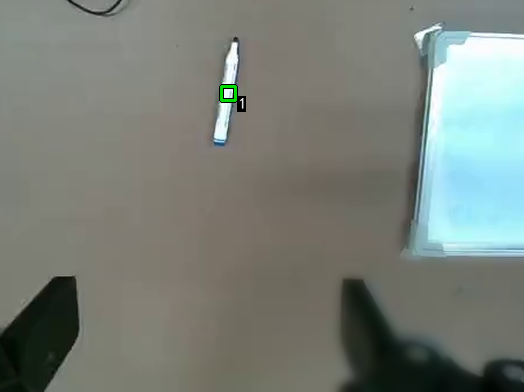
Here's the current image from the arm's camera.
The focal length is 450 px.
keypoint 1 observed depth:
56.4 cm
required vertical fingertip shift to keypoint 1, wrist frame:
5.6 cm up
